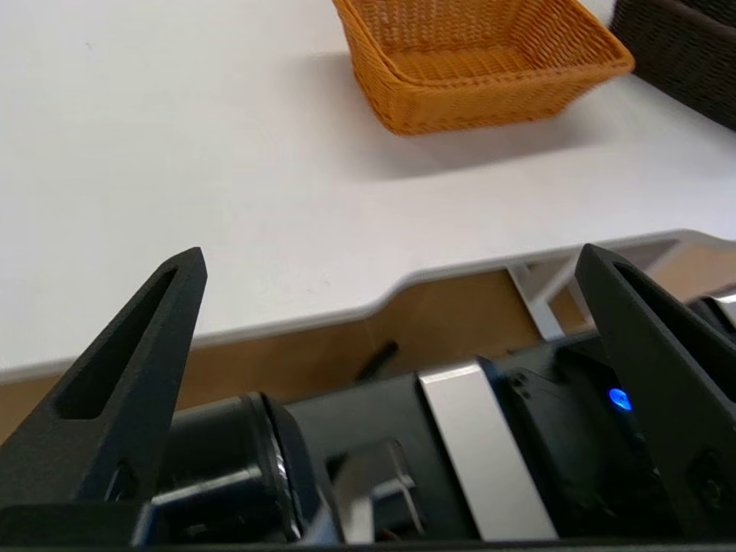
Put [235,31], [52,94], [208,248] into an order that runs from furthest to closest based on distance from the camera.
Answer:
[235,31] → [52,94] → [208,248]

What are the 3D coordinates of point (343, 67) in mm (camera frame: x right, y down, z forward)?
(-29, -241, 574)

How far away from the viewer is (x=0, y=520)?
0.056 m

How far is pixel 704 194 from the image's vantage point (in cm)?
57.6

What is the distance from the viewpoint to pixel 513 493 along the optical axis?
1.133ft

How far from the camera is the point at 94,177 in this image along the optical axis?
0.422 m

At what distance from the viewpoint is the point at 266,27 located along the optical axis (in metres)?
0.586

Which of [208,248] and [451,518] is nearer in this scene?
[451,518]

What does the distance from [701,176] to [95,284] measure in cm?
65.8

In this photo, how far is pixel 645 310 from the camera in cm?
9.6

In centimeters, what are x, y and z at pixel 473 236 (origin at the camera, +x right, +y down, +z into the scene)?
(10.0, -3.7, 47.0)

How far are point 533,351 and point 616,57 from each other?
1.123ft

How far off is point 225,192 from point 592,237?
1.186 feet

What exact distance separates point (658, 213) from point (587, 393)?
0.256 meters

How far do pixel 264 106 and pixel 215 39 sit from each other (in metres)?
0.119

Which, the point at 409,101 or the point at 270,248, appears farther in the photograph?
the point at 409,101

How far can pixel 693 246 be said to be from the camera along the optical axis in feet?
2.075

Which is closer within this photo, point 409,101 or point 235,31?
point 409,101

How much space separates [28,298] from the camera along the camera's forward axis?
35.3cm

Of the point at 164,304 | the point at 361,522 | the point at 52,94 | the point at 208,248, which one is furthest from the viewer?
the point at 52,94

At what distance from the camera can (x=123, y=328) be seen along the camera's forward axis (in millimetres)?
90

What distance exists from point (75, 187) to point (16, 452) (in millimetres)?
411

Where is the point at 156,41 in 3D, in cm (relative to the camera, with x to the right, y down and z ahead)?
(-22.9, -25.3, 53.2)
